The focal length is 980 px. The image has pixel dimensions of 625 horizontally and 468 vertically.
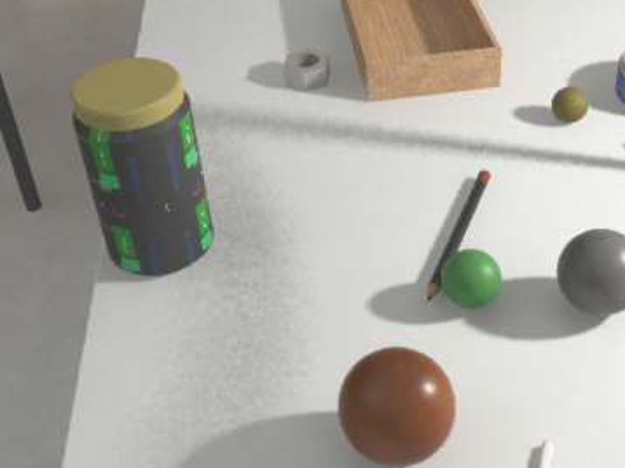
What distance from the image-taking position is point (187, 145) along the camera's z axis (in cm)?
65.9

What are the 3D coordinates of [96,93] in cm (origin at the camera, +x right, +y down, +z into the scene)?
(-14.0, -9.1, 63.9)

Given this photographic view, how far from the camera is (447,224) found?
2.391 ft

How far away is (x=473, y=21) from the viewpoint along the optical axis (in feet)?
3.016

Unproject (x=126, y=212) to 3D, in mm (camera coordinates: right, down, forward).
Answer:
(-125, -15, 666)

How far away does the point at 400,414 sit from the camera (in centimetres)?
52.3

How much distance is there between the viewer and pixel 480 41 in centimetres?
90.1

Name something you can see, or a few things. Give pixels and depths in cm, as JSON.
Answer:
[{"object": "ball", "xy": [601, 271], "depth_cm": 60.8}, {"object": "nut", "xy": [306, 70], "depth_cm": 87.7}, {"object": "jar", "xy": [144, 165], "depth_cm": 64.2}, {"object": "pencil", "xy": [458, 231], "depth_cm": 70.8}]

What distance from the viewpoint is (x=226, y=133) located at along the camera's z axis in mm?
846

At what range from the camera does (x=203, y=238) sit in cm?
70.8

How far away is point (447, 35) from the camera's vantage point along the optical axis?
3.093 ft

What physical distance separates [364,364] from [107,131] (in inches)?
8.94
